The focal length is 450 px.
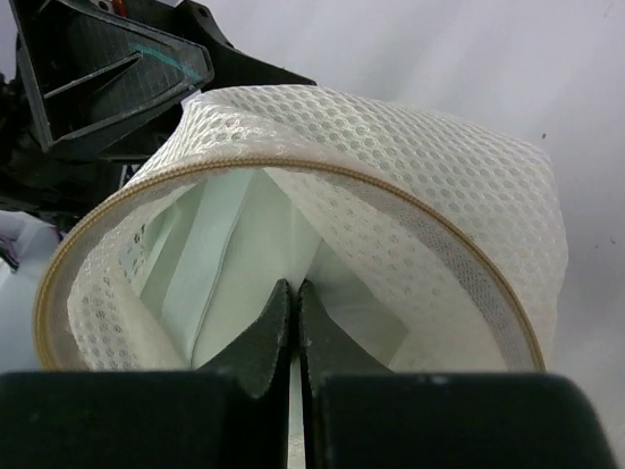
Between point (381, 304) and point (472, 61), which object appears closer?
point (381, 304)

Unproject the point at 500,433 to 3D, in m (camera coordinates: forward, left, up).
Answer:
(0.032, -0.013, -0.014)

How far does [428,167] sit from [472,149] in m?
0.019

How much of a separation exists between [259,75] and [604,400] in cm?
26.6

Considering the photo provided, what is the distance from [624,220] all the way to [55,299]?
0.298 metres

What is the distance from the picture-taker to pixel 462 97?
0.343 meters

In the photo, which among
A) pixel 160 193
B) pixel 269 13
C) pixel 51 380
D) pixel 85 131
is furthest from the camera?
pixel 269 13

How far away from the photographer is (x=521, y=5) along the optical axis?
33.6cm

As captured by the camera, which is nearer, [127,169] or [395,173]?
[395,173]

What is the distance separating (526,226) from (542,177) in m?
0.019

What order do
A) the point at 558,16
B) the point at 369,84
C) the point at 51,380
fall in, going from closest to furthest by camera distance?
the point at 51,380, the point at 558,16, the point at 369,84

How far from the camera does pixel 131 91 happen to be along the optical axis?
0.577ft

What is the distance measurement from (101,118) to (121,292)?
0.086 metres

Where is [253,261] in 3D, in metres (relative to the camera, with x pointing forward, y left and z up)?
(0.144, 0.019, -0.009)

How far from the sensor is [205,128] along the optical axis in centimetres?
12.1

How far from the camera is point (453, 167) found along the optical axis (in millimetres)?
132

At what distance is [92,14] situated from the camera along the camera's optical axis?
17.9 centimetres

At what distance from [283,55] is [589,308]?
1.202ft

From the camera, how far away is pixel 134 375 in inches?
1.35

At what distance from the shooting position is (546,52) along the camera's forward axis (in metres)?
0.317

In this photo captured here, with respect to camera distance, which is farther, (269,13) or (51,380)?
(269,13)

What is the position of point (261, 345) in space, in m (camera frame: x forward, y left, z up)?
(0.091, 0.011, -0.023)

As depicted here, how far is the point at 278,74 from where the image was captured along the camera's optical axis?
0.802 ft
